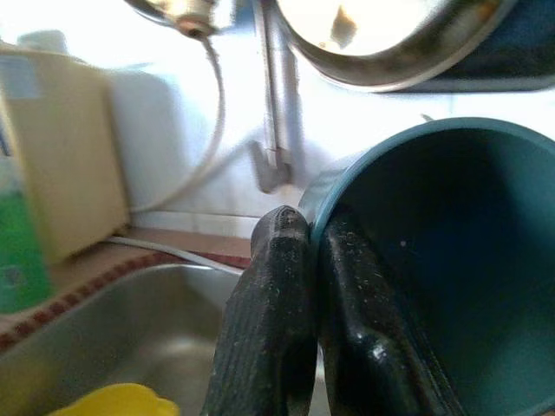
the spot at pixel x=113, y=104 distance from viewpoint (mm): 565
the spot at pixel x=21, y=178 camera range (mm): 382
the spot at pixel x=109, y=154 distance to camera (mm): 547
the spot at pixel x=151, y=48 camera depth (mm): 520
